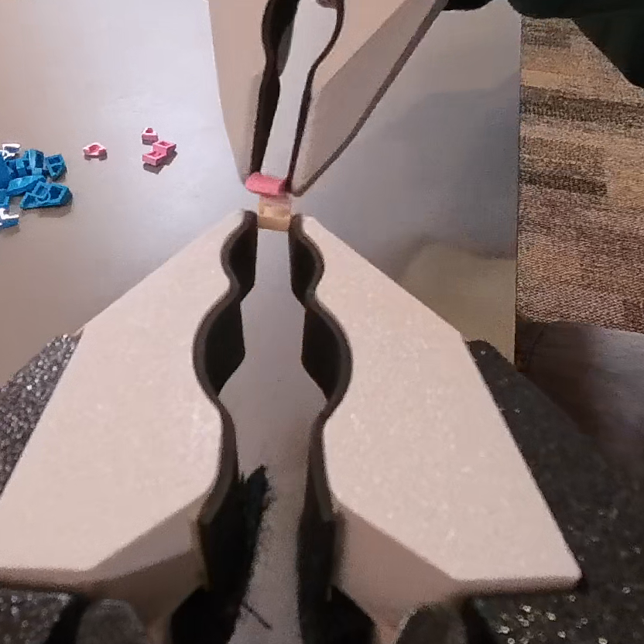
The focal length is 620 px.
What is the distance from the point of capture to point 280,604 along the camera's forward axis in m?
0.160

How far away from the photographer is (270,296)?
22.7 centimetres

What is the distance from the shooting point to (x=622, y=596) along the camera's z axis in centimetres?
6.7

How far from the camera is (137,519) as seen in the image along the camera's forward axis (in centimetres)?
6.9

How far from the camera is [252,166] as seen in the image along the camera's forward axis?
14.8cm

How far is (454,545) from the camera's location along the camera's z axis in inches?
2.75

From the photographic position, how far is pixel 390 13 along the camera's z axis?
0.141 meters

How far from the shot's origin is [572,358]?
13.90 inches
